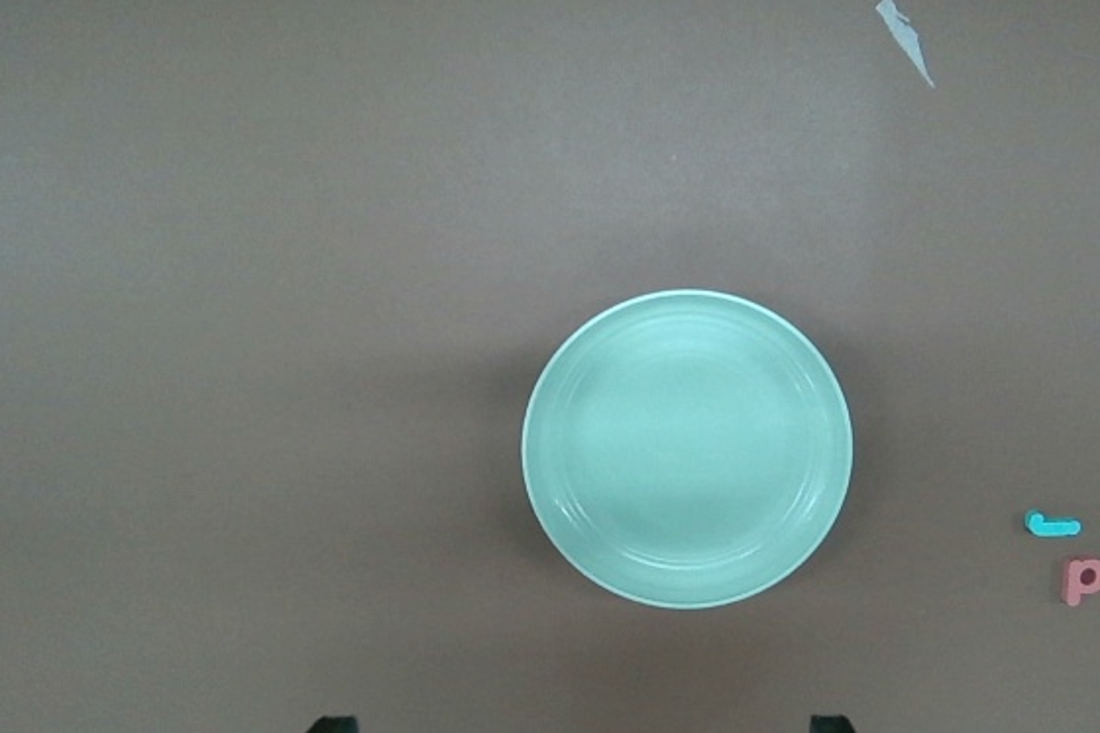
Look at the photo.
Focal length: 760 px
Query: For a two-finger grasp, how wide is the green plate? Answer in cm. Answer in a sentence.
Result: The estimated width of the green plate is 19.6 centimeters.
